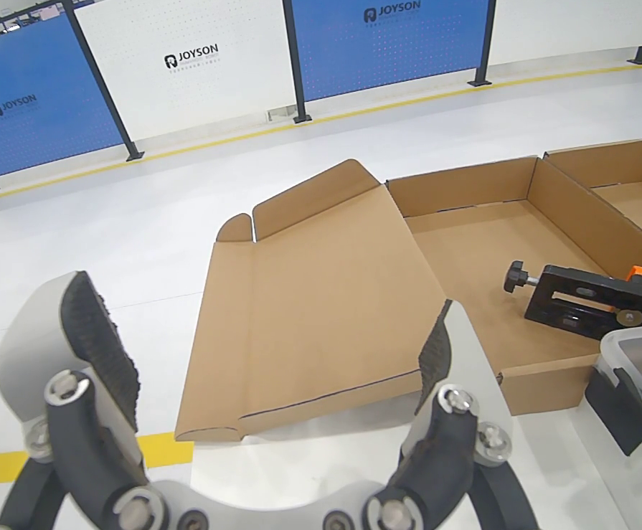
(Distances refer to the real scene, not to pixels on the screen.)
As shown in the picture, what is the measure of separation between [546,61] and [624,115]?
112.5 centimetres

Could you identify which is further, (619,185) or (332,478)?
(619,185)

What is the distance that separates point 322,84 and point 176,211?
1.58 meters

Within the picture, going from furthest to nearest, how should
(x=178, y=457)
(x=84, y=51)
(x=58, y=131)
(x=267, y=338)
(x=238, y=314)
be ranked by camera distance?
(x=58, y=131), (x=84, y=51), (x=178, y=457), (x=238, y=314), (x=267, y=338)

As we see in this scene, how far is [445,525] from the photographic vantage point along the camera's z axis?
24.0cm

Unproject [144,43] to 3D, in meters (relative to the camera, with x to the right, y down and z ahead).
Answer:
(-1.225, -1.566, 2.280)

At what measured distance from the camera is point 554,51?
2967 millimetres

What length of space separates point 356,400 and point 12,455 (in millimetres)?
1270

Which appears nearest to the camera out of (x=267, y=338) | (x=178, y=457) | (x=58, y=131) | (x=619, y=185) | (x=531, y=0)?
(x=267, y=338)

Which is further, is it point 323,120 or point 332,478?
point 323,120

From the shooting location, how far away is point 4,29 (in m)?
2.07

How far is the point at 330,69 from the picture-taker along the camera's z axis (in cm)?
262.3

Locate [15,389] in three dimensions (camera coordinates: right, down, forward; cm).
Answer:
(-6.9, 2.8, 6.5)

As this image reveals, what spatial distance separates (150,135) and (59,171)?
86.0 centimetres

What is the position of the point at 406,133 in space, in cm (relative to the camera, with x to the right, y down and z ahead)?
(52.8, -82.4, 228.3)

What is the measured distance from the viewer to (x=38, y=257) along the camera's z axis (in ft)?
5.49

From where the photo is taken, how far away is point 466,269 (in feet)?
1.44

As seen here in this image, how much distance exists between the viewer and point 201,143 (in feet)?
8.46

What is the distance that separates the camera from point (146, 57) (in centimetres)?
232.9

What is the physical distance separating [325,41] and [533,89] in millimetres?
1508

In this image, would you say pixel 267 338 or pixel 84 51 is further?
pixel 84 51

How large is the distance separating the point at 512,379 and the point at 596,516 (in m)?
0.11

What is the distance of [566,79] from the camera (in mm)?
2738
